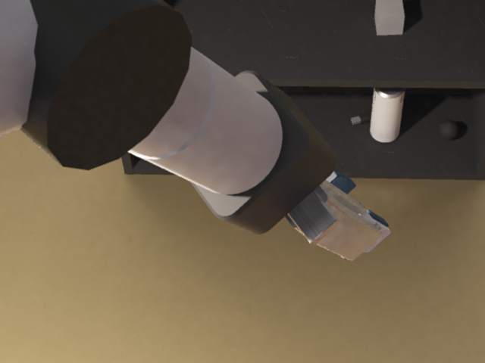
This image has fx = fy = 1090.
pixel (148, 165) depth from viewpoint	199 cm.
pixel (134, 66) depth from viewpoint	36 cm.
pixel (93, 349) depth from viewpoint	179 cm.
pixel (86, 91) depth from viewpoint	34 cm.
pixel (147, 76) depth from viewpoint	37 cm.
pixel (150, 125) depth from viewpoint	38 cm.
